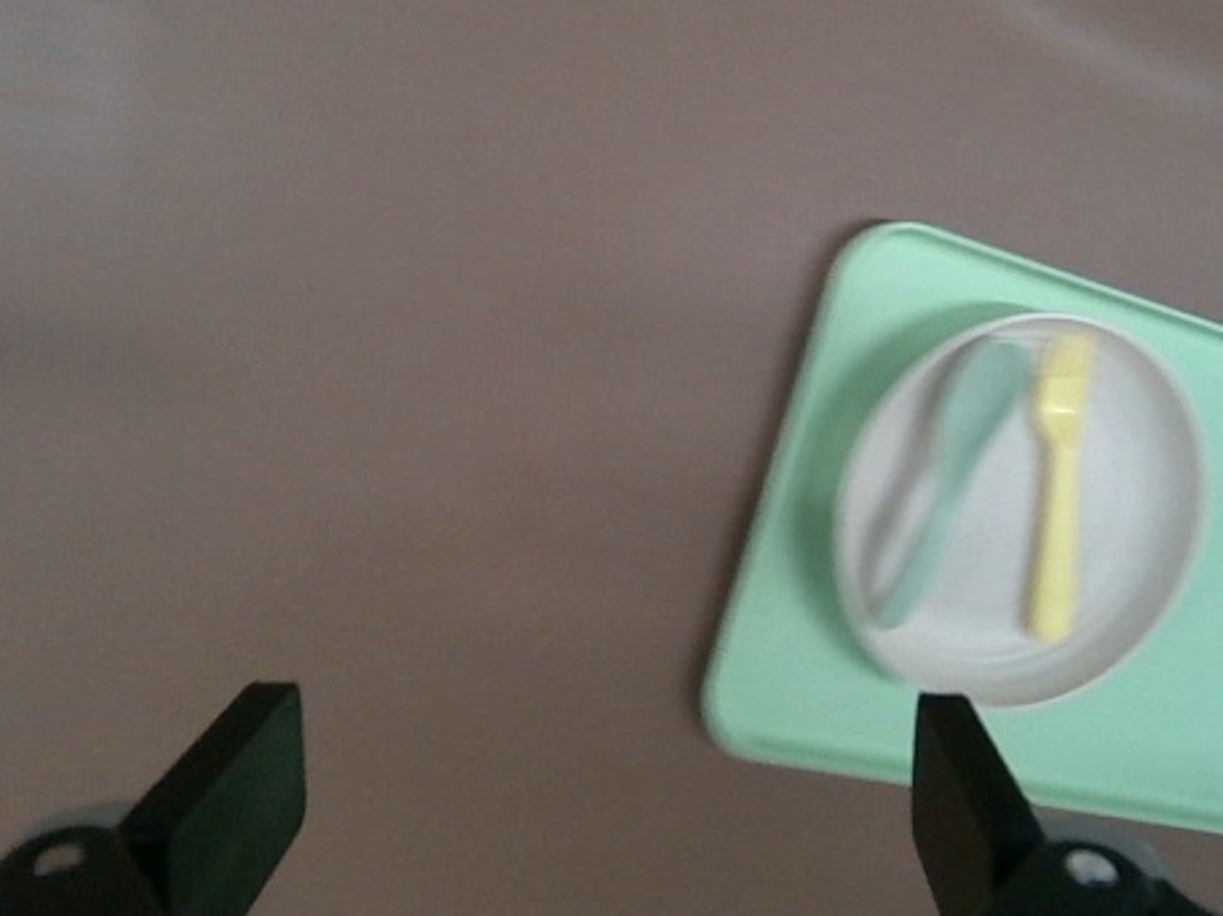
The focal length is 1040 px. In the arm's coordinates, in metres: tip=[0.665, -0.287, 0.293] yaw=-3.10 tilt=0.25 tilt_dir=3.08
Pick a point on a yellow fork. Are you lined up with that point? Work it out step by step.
Yellow fork: at (1061, 384)
Going straight down, the gripper lands at: (482, 428)
Offset right in the picture ≈ 0.280 m
Offset up in the picture ≈ 0.006 m
Picture right, in the arm's axes = (cos(yaw), sin(yaw)) = (cos(-3.10), sin(-3.10)) = (-0.999, -0.042)
Picture up, in the arm's axes = (-sin(yaw), cos(yaw)) = (0.042, -0.999)
Move = offset right * picture right + offset up * picture up = 0.280 * (-0.999, -0.042) + 0.006 * (0.042, -0.999) = (-0.279, -0.018) m
Target = tip + move = (0.665, -0.287) + (-0.279, -0.018) = (0.386, -0.305) m
Distance to move = sqrt((-0.279)^2 + (-0.018)^2) = 0.280 m
Lined up (within 0.02 m)? 0.280 >= 0.02, so no
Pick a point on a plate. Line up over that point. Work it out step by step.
Plate: at (967, 641)
Going straight down, the gripper lands at: (482, 428)
Offset right in the picture ≈ 0.235 m
Offset up in the picture ≈ -0.123 m
Picture right, in the arm's axes = (cos(yaw), sin(yaw)) = (cos(-3.10), sin(-3.10)) = (-0.999, -0.042)
Picture up, in the arm's axes = (-sin(yaw), cos(yaw)) = (0.042, -0.999)
Move = offset right * picture right + offset up * picture up = 0.235 * (-0.999, -0.042) + (-0.123) * (0.042, -0.999) = (-0.240, 0.113) m
Target = tip + move = (0.665, -0.287) + (-0.240, 0.113) = (0.425, -0.174) m
Distance to move = sqrt((-0.240)^2 + 0.113^2) = 0.265 m
Lined up already (within 0.02 m)? 0.265 >= 0.02, so no
